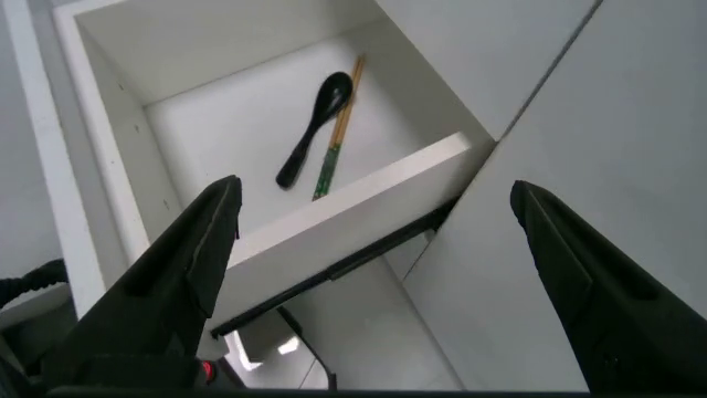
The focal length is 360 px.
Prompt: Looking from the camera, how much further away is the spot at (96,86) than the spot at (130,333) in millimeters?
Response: 252 mm

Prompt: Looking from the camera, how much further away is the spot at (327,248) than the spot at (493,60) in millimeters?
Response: 91 mm

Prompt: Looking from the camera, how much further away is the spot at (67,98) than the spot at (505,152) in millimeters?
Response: 47 mm

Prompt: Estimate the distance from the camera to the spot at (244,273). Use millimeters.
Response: 271 mm

